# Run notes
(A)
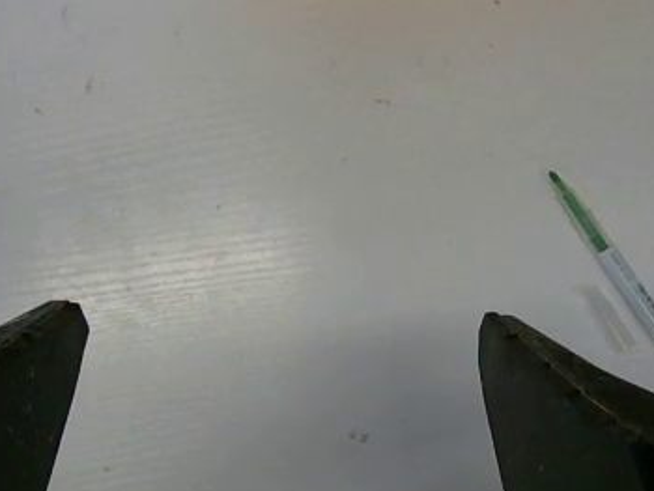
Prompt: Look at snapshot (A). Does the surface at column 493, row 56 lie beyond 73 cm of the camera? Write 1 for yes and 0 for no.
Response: 0

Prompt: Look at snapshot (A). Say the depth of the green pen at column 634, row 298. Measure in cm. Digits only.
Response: 35.3

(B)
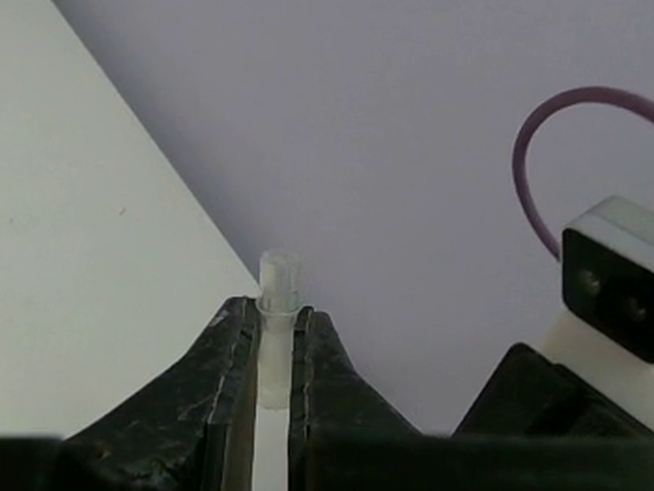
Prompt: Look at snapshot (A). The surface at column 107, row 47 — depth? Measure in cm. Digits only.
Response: 35.6

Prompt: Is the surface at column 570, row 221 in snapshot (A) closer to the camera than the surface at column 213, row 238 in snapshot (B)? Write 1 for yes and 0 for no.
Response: 1

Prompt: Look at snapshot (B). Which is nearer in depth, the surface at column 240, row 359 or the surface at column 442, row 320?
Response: surface at column 240, row 359

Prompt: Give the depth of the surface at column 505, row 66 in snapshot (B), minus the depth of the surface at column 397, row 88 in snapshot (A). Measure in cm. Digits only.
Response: 33.7

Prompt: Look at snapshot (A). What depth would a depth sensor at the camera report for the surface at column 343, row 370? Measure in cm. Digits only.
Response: 34.6

